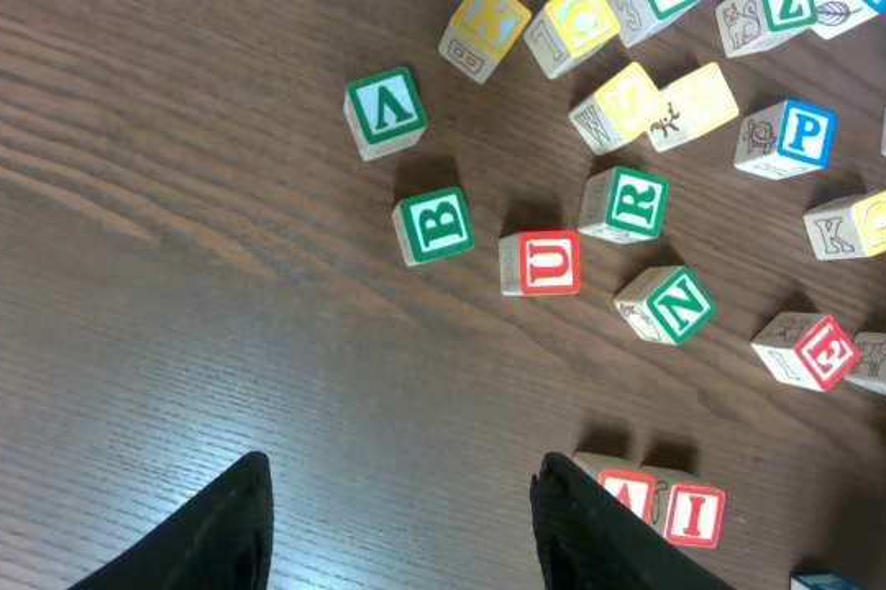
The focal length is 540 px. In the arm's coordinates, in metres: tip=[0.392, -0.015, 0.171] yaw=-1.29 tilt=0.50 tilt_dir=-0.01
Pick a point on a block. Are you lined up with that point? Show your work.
Block: at (786, 136)
Where the gripper would land: (342, 370)
Error right in the image ≈ 0.224 m
Error up in the image ≈ 0.121 m
Image right, in the arm's axes = (cos(yaw), sin(yaw)) = (cos(-1.29), sin(-1.29)) = (0.277, -0.961)
Image up, in the arm's axes = (-sin(yaw), cos(yaw)) = (0.961, 0.277)
Move = error right × image right + error up × image up = 0.224 × (0.277, -0.961) + 0.121 × (0.961, 0.277) = (0.178, -0.182) m
New position = tip + move = (0.392, -0.015) + (0.178, -0.182) = (0.570, -0.197) m
Length of the move = √(0.178² + (-0.182)²) = 0.255 m
Lined up (within 0.02 m)? 0.255 ≥ 0.02, so no
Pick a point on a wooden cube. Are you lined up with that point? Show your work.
Wooden cube: at (538, 254)
Where the gripper would land: (342, 370)
Error right in the image ≈ 0.090 m
Error up in the image ≈ 0.057 m
Image right, in the arm's axes = (cos(yaw), sin(yaw)) = (cos(-1.29), sin(-1.29)) = (0.277, -0.961)
Image up, in the arm's axes = (-sin(yaw), cos(yaw)) = (0.961, 0.277)
Move = error right × image right + error up × image up = 0.090 × (0.277, -0.961) + 0.057 × (0.961, 0.277) = (0.080, -0.071) m
New position = tip + move = (0.392, -0.015) + (0.080, -0.071) = (0.472, -0.086) m
Length of the move = √(0.080² + (-0.071)²) = 0.107 m
Lined up (within 0.02 m)? 0.107 ≥ 0.02, so no
